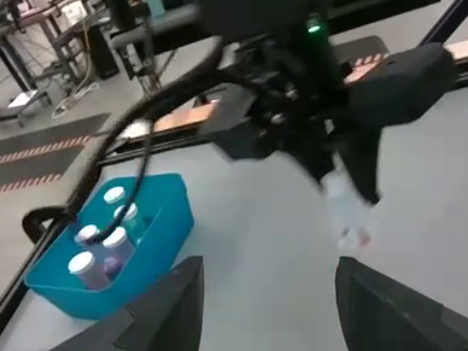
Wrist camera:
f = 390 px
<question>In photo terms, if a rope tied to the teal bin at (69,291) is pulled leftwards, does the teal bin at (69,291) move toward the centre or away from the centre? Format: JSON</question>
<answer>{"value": "away from the centre"}</answer>
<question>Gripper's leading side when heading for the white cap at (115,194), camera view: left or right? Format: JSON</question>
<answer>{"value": "left"}</answer>
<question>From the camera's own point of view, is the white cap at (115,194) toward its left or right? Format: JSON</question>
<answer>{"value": "left"}</answer>
